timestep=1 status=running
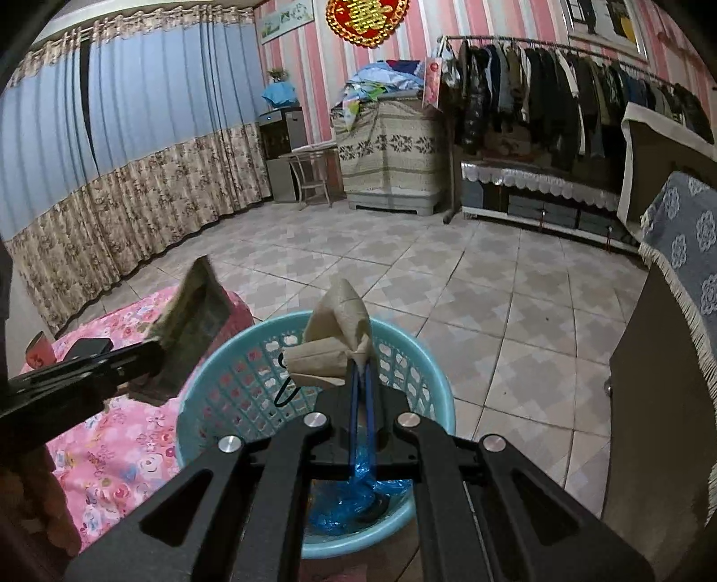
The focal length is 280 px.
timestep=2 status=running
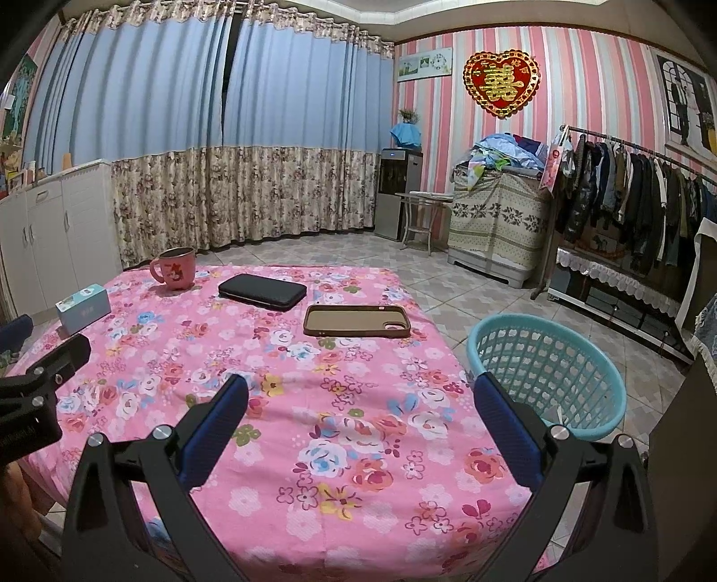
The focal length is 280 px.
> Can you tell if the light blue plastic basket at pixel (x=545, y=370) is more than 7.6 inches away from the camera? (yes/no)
yes
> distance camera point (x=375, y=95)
Looks like 102.9 inches.
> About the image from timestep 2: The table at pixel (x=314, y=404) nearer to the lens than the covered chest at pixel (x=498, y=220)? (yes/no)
yes
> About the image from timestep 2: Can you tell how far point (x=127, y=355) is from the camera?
Roughly 10.4 inches.
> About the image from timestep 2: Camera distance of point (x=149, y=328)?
12.9 inches from the camera.
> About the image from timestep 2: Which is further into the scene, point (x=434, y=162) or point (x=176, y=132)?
Point (x=434, y=162) is the more distant one.
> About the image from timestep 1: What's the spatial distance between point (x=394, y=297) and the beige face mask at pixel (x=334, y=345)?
Just about 40.7 inches.
